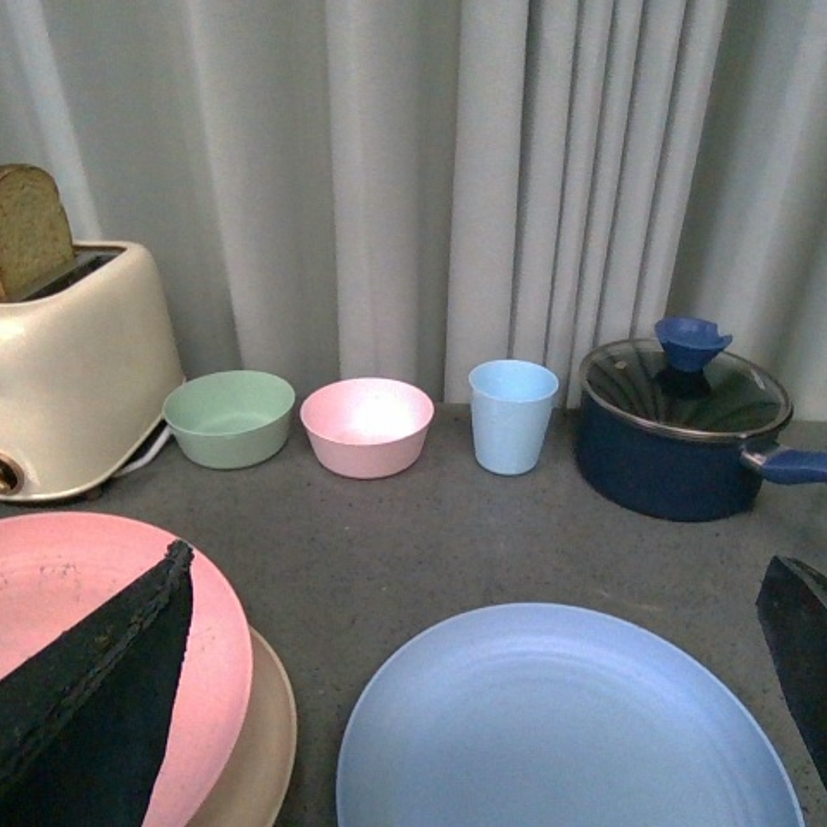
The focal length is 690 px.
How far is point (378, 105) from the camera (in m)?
0.561
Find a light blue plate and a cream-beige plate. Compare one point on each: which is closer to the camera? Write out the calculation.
Light blue plate: pixel (522, 714), depth ≈ 38.7 cm
Cream-beige plate: pixel (247, 796), depth ≈ 33.3 cm
Comparison: 33.3 < 38.7
Closer: cream-beige plate
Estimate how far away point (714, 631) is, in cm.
45.0
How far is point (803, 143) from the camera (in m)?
0.559
